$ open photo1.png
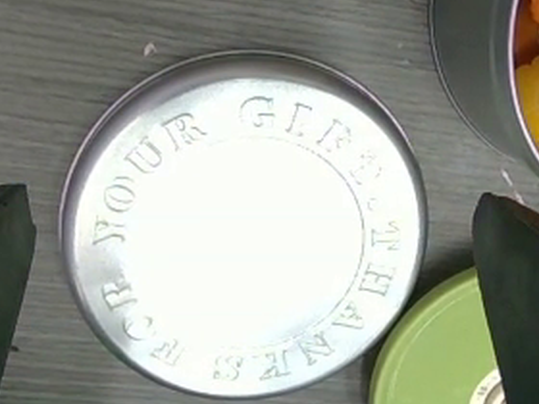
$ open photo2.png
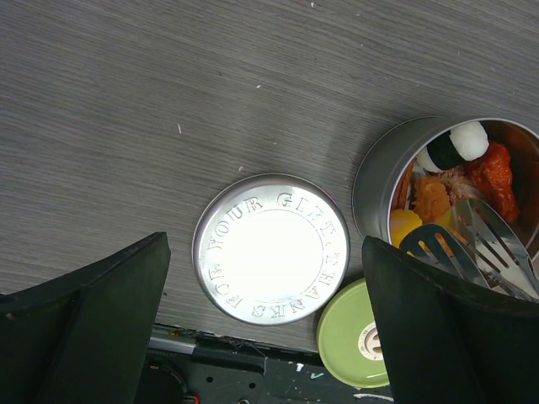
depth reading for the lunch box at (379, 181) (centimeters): 24.0
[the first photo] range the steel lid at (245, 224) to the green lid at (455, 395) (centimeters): 11.6
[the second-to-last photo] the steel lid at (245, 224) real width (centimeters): 13.1
